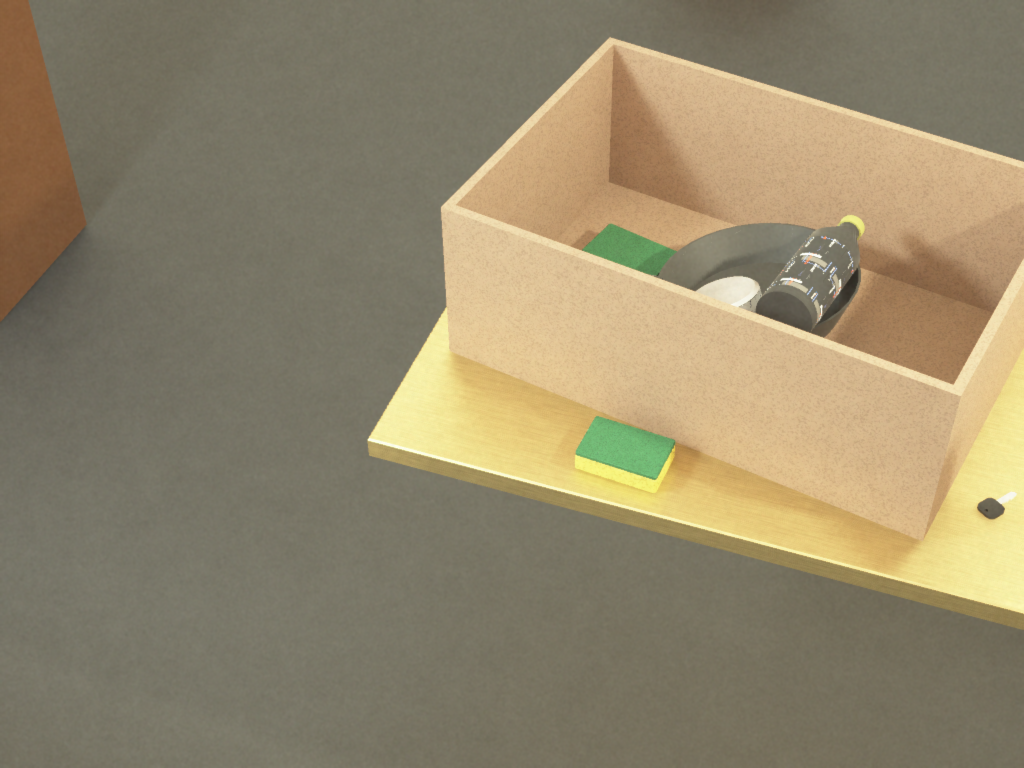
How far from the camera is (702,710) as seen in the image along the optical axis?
2.278 meters

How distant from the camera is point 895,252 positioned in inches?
76.87

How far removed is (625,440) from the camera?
1.753m

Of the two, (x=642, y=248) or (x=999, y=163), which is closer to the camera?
(x=999, y=163)

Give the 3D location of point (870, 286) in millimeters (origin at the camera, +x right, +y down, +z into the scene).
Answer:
(451, -123, 1970)

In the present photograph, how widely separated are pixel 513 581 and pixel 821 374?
3.149ft

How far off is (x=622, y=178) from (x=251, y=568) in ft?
2.882

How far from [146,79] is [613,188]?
1.697 m

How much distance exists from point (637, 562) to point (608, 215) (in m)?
0.646

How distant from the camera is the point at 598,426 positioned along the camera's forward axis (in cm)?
176.9

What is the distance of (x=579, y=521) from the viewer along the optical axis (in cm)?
253.8

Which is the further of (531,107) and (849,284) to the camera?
(531,107)

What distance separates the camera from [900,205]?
1904 millimetres

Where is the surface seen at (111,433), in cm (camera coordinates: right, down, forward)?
(-68.9, 8.5, 269.4)

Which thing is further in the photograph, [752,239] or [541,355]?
[752,239]

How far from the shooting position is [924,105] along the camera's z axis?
11.006 feet

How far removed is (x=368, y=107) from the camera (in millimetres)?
3379
